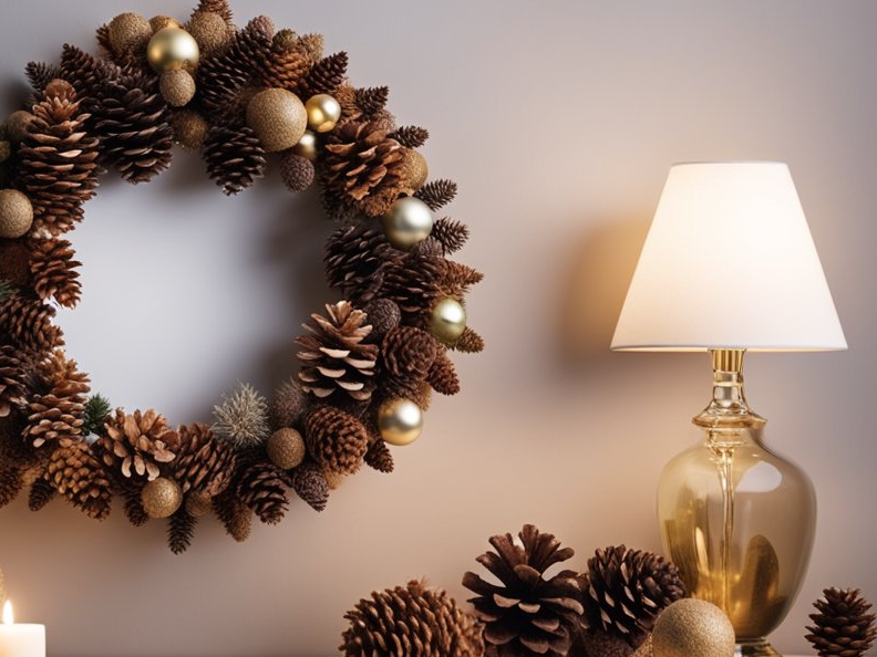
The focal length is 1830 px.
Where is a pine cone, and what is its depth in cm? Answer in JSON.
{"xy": [58, 159], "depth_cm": 132.6}
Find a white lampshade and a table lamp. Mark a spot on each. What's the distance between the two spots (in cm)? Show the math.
White lampshade: pixel (730, 266), depth ≈ 128.2 cm
Table lamp: pixel (732, 311), depth ≈ 127.3 cm
Gap in the image plane ≈ 3.1 cm
Depth gap = 128.2 - 127.3 = 0.9 cm
Distance = √(gap in the image plane² + depth gap²) = √(3.1² + 0.9²) = 3.2 cm
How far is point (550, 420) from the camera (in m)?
1.386
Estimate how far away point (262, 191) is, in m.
1.383
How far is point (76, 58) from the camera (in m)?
1.347
